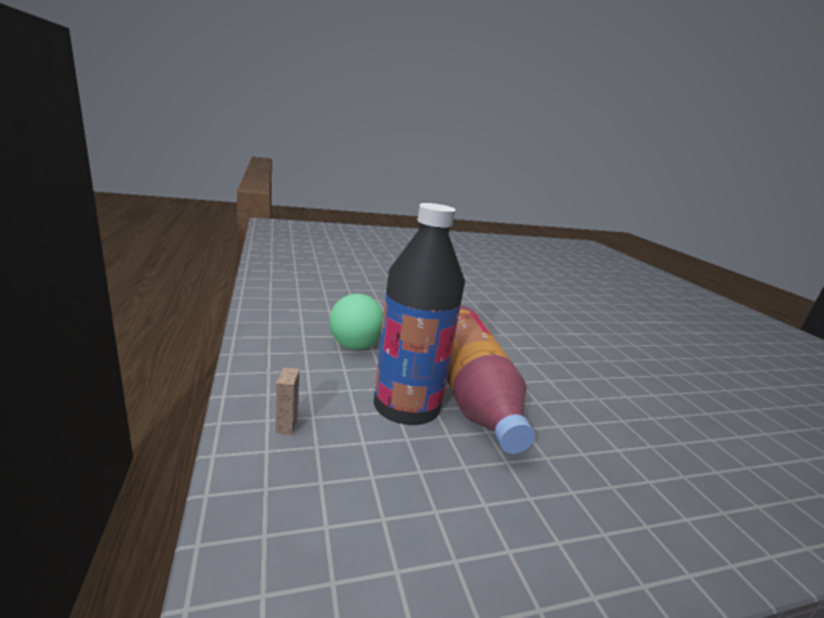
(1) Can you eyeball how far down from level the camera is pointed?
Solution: 23°
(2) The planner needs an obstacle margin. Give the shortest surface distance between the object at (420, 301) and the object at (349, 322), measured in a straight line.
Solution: 6 cm
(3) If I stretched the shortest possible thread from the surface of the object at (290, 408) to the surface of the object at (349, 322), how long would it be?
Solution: 12 cm
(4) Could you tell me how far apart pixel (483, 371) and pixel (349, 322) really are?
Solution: 17 cm
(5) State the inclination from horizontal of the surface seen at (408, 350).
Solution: 90°
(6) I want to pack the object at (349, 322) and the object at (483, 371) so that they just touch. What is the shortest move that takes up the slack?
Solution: 5 cm
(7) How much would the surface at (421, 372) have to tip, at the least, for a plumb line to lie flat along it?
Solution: 0°
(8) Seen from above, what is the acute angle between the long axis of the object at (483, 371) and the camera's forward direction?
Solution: 13°
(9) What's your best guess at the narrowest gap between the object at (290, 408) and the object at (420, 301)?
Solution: 7 cm
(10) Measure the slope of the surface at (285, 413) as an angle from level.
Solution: 90°
